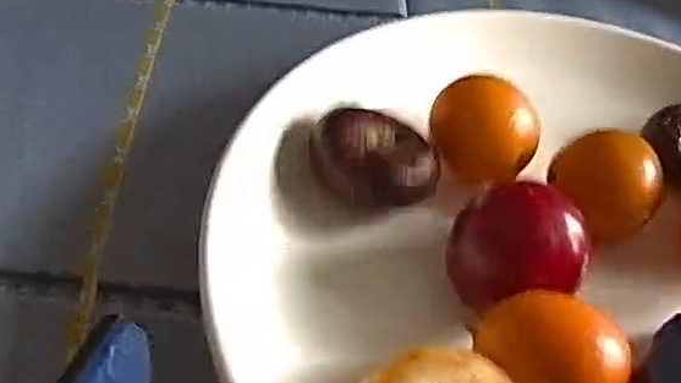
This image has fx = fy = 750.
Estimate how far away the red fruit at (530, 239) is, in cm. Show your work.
Actual span ≈ 4.0 cm
Edge pixels: (446, 257), (586, 228)
Apparent span = √((586 - 446)² + (257 - 228)²) = 143 px
Depth = focal length × actual span / apparent span = 750 × 4.0 / 143 = 21.0 cm
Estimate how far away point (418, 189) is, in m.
0.234
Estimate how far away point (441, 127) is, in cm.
24.5
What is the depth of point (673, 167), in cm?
26.8
